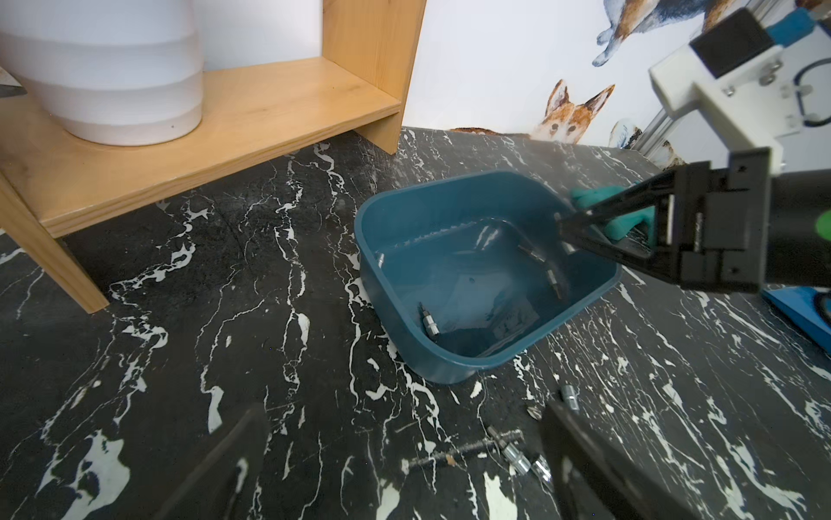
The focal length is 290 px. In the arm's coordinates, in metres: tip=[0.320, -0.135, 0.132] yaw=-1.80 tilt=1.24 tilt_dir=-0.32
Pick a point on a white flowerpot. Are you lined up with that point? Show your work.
White flowerpot: at (108, 60)
Where the gripper would land if lowered vertically: (361, 480)
Error right in the image ≈ -0.182 m
Error up in the image ≈ 0.166 m
Image right, in the arm's axes = (cos(yaw), sin(yaw)) = (cos(-1.80), sin(-1.80)) = (-0.227, -0.974)
Image up, in the arm's axes = (-sin(yaw), cos(yaw)) = (0.974, -0.227)
Move = error right · image right + error up · image up = -0.182 · (-0.227, -0.974) + 0.166 · (0.974, -0.227) = (0.203, 0.140) m
Target = tip + move = (0.320, -0.135) + (0.203, 0.140) = (0.523, 0.005) m
Distance to move = √(0.203² + 0.140²) = 0.247 m
Lined up (within 0.02 m)? 0.247 ≥ 0.02, so no
